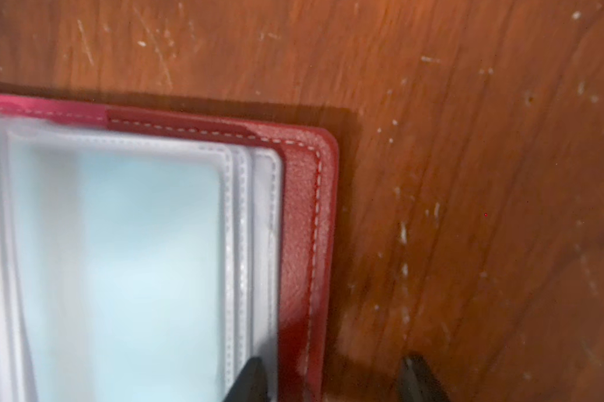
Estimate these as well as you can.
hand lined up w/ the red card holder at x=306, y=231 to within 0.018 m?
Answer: No.
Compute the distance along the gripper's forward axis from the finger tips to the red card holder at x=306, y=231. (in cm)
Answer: Approximately 1.2 cm.
